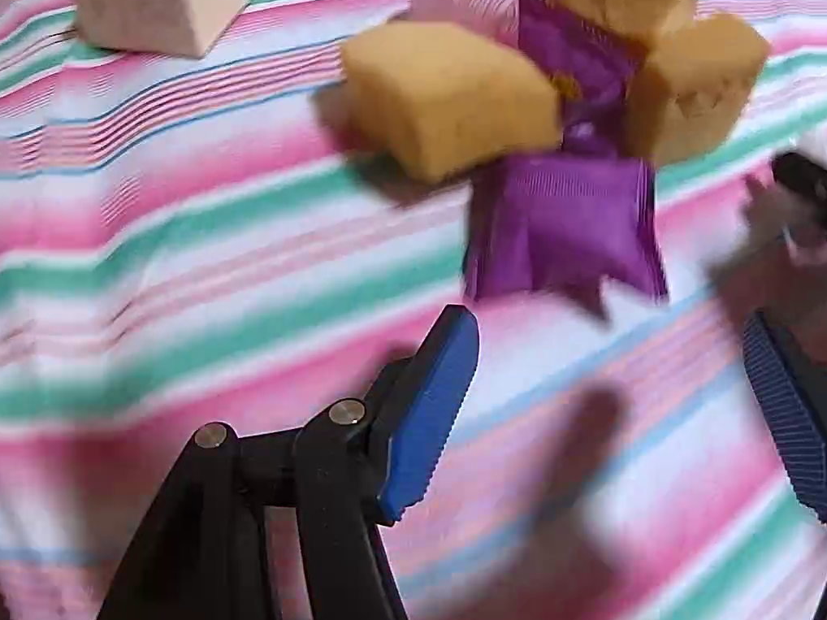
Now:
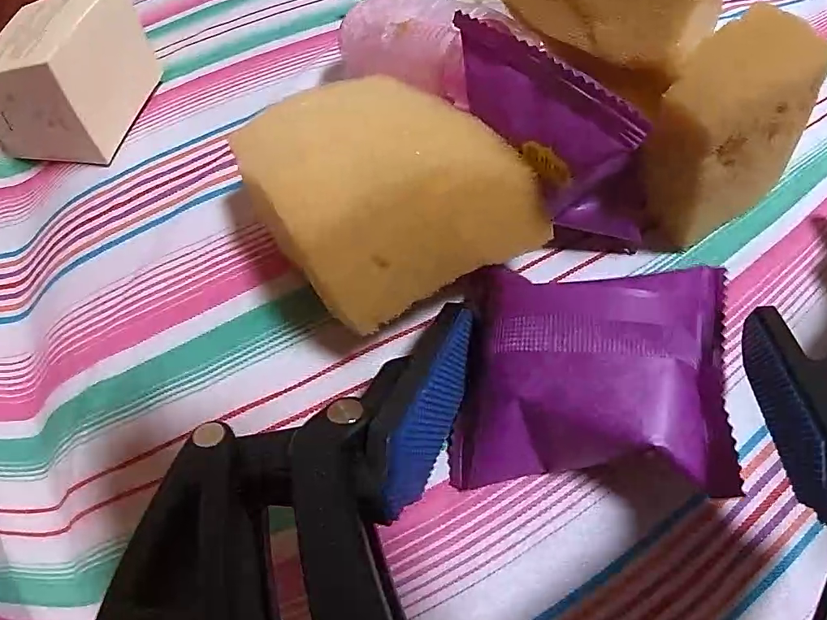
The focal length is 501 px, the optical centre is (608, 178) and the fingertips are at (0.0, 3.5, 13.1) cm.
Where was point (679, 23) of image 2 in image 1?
[662, 14]
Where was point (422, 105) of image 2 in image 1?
[488, 42]
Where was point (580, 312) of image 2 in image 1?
[573, 174]
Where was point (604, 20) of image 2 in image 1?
[613, 6]
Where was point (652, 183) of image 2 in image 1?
[630, 124]
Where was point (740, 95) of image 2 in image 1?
[697, 67]
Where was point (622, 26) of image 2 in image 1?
[625, 11]
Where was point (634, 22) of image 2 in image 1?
[632, 9]
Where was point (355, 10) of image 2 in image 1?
out of view
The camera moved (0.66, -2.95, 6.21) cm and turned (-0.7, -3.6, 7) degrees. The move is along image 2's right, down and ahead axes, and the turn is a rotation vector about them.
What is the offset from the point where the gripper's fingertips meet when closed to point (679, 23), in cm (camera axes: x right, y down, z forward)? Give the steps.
Match in image 1: (662, 14)
Lens distortion: too large to triangulate
Depth by eye ≈ 12.2 cm
Right of the camera = (x - centre x) * depth / focal length = (679 - 608) * 12.2 / 501 = 1.7 cm
Down from the camera = (y - centre y) * depth / focal length = (23 - 178) * 12.2 / 501 = -3.8 cm
Offset = (right, down, depth) - fingertips = (1.7, -3.8, 12.2) - (0.0, 3.5, 13.1) = (1.7, -7.3, -0.9) cm
Is that point where the fingertips would close? no
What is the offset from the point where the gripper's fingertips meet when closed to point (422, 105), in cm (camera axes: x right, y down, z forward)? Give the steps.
Match in image 1: (488, 42)
Lens distortion: small
With the camera's turn undone = (488, 42) rotated by (0.7, 3.6, -7) degrees = (505, 51)
Disparity in x = 505 - 422 = 83 px
Pixels from centre = 505 - 608 = -103 px
Depth = (focal length * move right - pixels from centre * move ahead) / disparity = (501 * 0.66 - (-103) * 6.21) / 83 = (330.66 - (-639.63)) / 83 = 970.29 / 83 = 11.7 cm
Right of the camera ≈ -4.6 cm
Down from the camera ≈ -1.8 cm
Offset = (right, down, depth) - fingertips = (-4.6, -1.8, 11.7) - (0.0, 3.5, 13.1) = (-4.6, -5.3, -1.4) cm
Is that point where the fingertips would close? no
